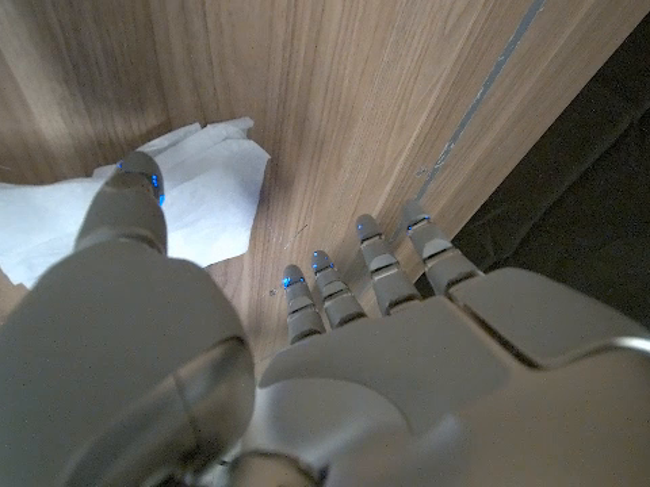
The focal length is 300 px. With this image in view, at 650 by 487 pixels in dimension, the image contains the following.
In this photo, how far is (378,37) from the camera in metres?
0.202

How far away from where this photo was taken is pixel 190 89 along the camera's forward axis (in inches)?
6.29

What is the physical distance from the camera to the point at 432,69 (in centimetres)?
25.4

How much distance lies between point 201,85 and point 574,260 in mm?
624

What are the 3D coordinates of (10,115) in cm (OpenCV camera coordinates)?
(-13.6, -5.1, 12.6)

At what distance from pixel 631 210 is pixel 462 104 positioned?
339mm

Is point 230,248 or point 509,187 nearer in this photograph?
point 230,248

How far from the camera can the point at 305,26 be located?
17.0cm

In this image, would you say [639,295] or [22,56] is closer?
[22,56]

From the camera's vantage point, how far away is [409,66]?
23.7cm

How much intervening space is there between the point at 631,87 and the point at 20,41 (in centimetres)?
61.1

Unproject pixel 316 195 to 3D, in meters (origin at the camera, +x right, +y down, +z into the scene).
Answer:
(-0.009, -0.042, 0.291)

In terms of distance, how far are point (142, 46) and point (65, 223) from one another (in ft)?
0.326

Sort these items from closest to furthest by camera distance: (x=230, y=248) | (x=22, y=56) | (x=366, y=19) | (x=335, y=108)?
(x=22, y=56) → (x=366, y=19) → (x=335, y=108) → (x=230, y=248)

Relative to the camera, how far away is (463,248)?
0.717 meters

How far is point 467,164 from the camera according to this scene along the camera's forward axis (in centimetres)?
43.6

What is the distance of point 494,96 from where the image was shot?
339mm

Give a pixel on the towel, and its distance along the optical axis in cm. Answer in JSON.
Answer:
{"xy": [211, 203], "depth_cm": 21.1}
